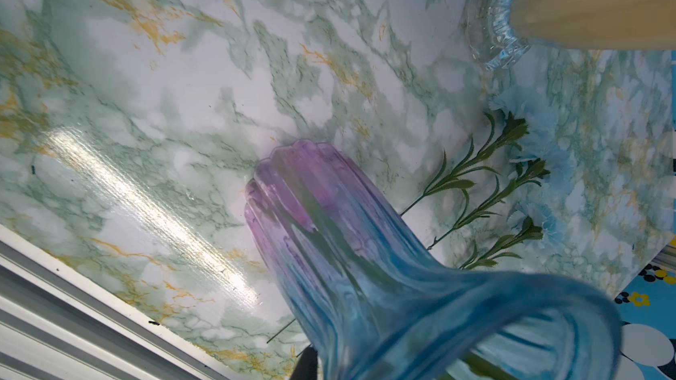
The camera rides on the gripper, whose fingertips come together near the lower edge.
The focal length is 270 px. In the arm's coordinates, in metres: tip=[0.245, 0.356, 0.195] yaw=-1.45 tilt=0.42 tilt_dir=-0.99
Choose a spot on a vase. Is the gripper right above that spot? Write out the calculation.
Vase: pixel (605, 10)
Going straight down, the gripper lands at: (267, 210)
Offset right in the image: about 0.197 m
Offset up in the image: about 0.140 m
Image right, in the arm's axes = (cos(yaw), sin(yaw)) = (cos(-1.45), sin(-1.45)) = (0.121, -0.993)
Image up, in the arm's axes = (-sin(yaw), cos(yaw)) = (0.993, 0.121)
Move = offset right * image right + offset up * image up = 0.197 * (0.121, -0.993) + 0.140 * (0.993, 0.121) = (0.163, -0.179) m
Goal = tip + move = (0.245, 0.356) + (0.163, -0.179) = (0.408, 0.177) m
Length of the move = sqrt(0.163^2 + (-0.179)^2) = 0.242 m
Lined up (within 0.02 m)? 0.242 >= 0.02, so no
